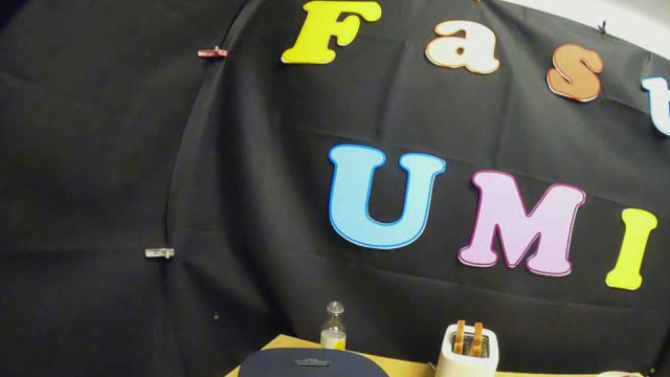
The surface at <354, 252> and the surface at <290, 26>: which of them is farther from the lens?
surface at <290, 26>
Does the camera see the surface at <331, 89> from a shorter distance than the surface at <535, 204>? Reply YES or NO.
NO
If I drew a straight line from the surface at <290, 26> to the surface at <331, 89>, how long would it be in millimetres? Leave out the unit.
368
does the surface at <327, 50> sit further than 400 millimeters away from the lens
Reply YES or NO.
YES
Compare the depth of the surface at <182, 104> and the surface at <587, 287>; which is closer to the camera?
surface at <587, 287>
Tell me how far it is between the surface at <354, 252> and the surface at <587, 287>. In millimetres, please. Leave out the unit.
700
